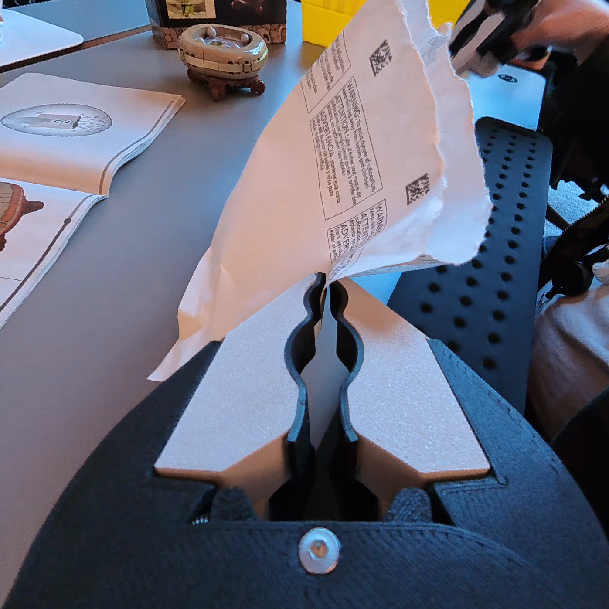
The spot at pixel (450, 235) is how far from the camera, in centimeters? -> Approximately 10.2 centimeters.
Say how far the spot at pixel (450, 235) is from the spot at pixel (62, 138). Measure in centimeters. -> 37.5 centimeters
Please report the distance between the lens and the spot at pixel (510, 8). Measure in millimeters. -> That's 389 millimeters.
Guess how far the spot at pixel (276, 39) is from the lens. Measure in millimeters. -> Maybe 568 millimeters.
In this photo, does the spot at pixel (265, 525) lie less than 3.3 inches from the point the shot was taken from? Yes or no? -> Yes.
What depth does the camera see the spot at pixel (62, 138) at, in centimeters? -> The depth is 33.7 centimeters.
